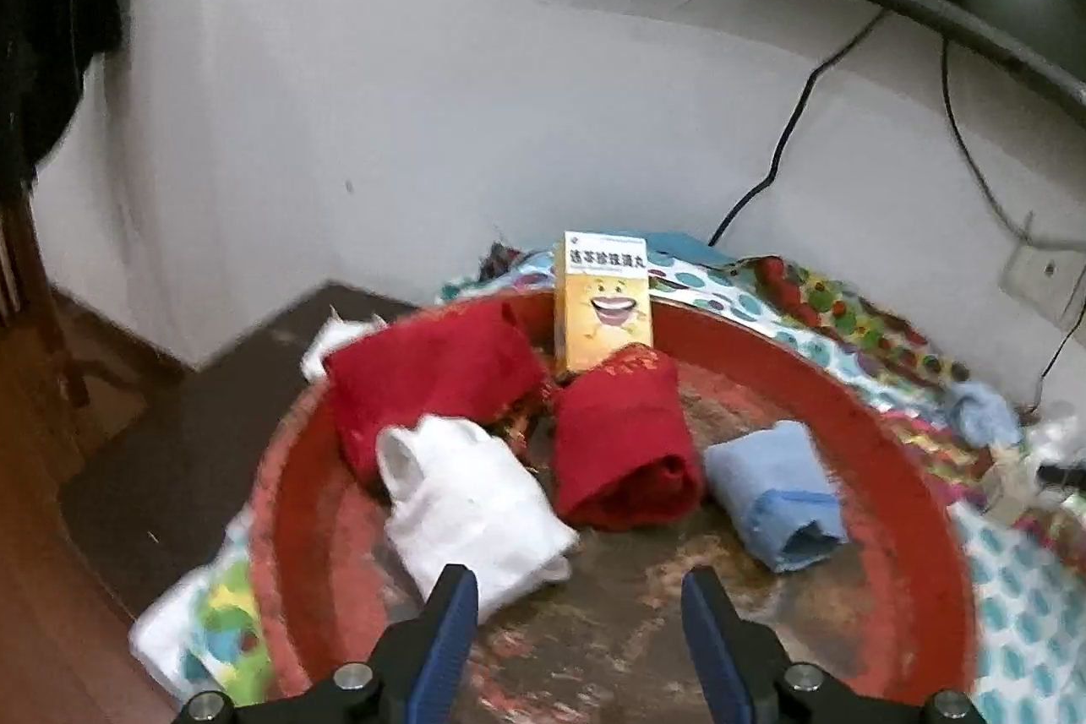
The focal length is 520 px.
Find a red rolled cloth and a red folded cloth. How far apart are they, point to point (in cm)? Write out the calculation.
Red rolled cloth: pixel (630, 446), depth ~ 20.9 cm
Red folded cloth: pixel (431, 374), depth ~ 22.5 cm
Offset across the image ~ 9.2 cm
Depth offset = 22.5 - 20.9 = 1.6 cm
Distance = sqrt(offset across the image**2 + depth offset**2) = sqrt(9.2**2 + 1.6**2) = 9.3 cm
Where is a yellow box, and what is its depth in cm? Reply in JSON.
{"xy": [604, 298], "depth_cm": 28.3}
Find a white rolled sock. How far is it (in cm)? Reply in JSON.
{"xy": [473, 505], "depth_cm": 17.0}
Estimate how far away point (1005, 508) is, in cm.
26.7
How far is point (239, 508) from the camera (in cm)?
35.6
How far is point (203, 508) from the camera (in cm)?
34.6
